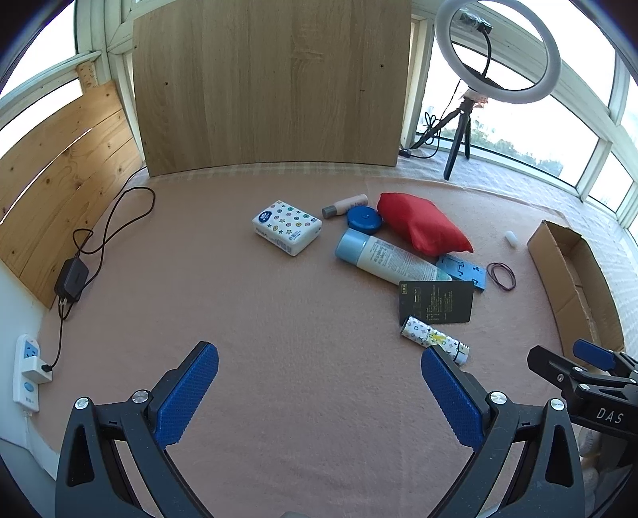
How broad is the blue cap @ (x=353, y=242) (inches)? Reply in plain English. From the image, the width of the blue cap @ (x=353, y=242) is estimated at 1.1 in.
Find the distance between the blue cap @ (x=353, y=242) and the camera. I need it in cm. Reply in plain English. The blue cap @ (x=353, y=242) lies at roughly 27.7 cm from the camera.
